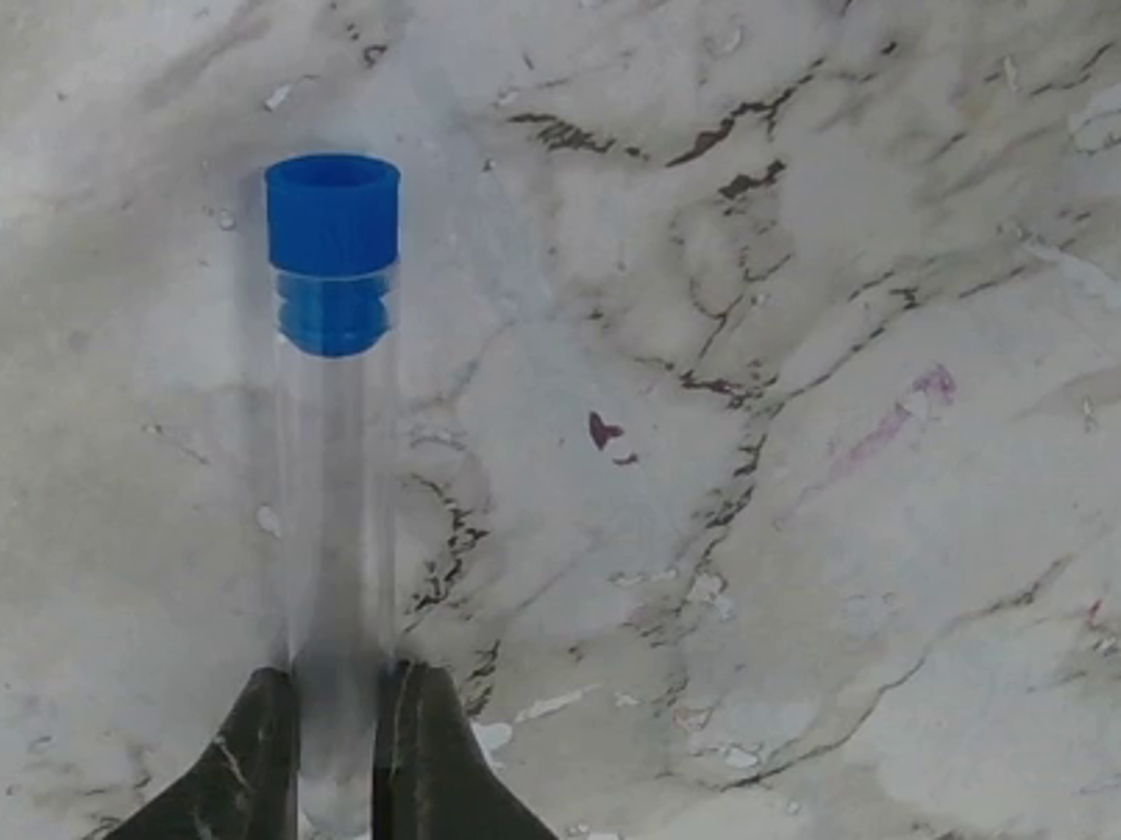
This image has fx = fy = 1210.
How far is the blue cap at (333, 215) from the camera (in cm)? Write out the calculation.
True span ~ 1.2 cm
Edge pixels: (268, 215), (396, 215)
Apparent span = 396 - 268 = 128 px
Depth = focal length * true span / apparent span = 1210 * 1.2 / 128 = 11.3 cm
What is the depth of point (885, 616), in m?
0.157
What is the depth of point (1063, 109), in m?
0.124
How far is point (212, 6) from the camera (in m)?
0.109
